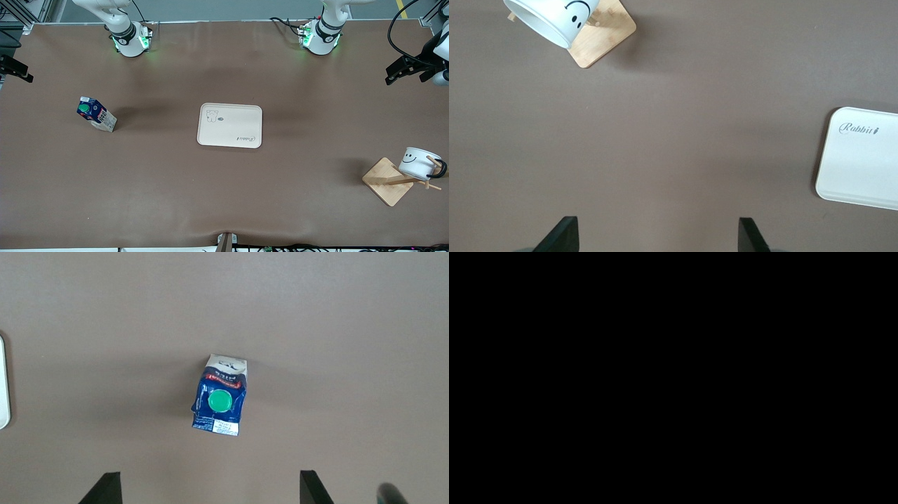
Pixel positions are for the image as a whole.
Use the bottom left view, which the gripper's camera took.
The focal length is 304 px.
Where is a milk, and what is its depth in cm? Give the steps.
Location: (221, 398)
Edge pixels: (198, 390), (244, 399)
Size in the image = √((244 − 198)² + (399 − 390)²) = 47 px
True size ≈ 6.9 cm
Depth = focal length × true size / size in the image = 304 × 6.9 / 47 = 44.6 cm
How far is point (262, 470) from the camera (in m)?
0.676
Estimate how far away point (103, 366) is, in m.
0.636
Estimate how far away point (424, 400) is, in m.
0.643
